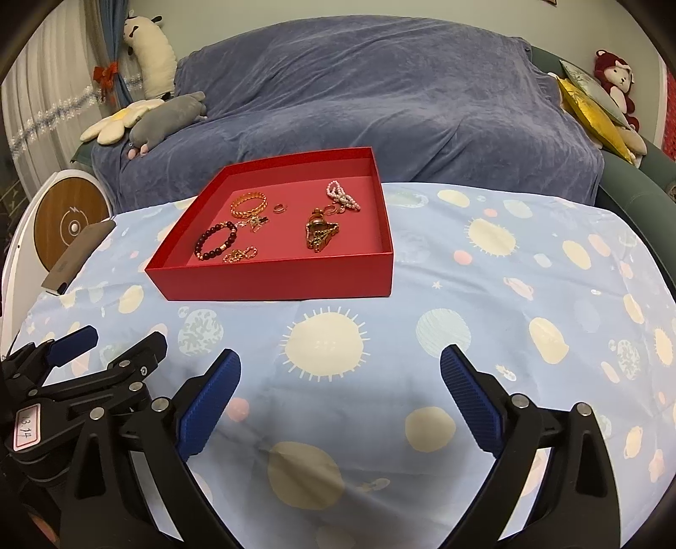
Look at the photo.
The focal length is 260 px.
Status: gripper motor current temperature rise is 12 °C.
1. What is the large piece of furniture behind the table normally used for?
It is a sofa, normally used for sitting or lounging on.
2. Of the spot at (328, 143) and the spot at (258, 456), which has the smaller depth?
The spot at (258, 456).
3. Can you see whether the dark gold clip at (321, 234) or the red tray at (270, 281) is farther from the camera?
The dark gold clip.
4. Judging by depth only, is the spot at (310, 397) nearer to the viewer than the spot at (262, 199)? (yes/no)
Yes.
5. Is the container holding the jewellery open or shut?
The container is open.
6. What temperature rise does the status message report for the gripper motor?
The reported temperature rise is 12 °C.
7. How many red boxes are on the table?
One red box.
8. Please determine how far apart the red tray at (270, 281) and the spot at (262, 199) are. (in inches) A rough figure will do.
8 in.
